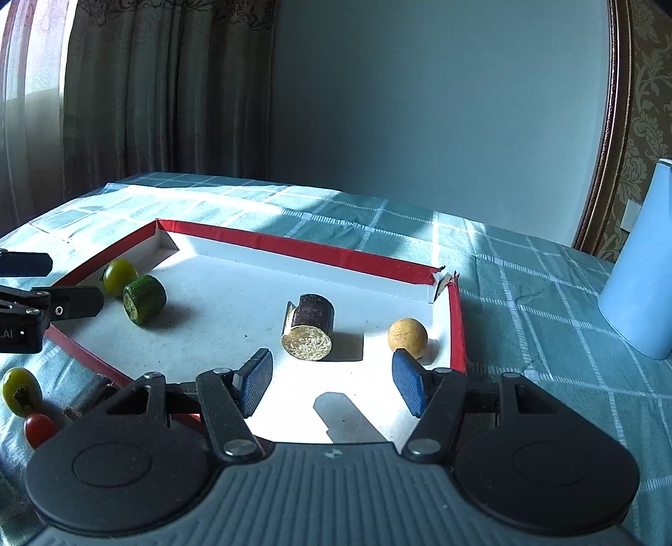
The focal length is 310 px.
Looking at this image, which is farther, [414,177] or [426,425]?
[414,177]

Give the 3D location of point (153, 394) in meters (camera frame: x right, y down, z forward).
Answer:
(-0.050, 0.032, 0.074)

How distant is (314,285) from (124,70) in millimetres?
930

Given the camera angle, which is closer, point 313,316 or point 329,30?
point 313,316

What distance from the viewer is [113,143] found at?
726mm

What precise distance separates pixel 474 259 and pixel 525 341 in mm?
156

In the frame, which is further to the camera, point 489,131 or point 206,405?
point 489,131

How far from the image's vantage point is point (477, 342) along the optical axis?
9.61 inches

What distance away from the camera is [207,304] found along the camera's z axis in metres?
0.253

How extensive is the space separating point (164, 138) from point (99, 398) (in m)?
0.975

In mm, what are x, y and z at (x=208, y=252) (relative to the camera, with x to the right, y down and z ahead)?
(-133, -29, 320)

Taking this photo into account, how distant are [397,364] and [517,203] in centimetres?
96.6

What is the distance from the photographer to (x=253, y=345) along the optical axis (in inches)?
8.72

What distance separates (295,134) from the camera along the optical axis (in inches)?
46.44

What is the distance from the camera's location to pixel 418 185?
1023 mm

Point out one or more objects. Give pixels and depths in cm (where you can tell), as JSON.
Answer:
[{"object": "worktop", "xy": [526, 318], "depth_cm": 27.8}, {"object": "small red tomato", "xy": [39, 429]}, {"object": "tray", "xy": [293, 245], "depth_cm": 29.8}, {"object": "tan fruit", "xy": [407, 334], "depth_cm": 21.1}, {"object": "yellow-green tomato", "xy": [20, 391]}]

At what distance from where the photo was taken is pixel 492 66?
710 mm

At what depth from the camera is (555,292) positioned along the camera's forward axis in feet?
1.089
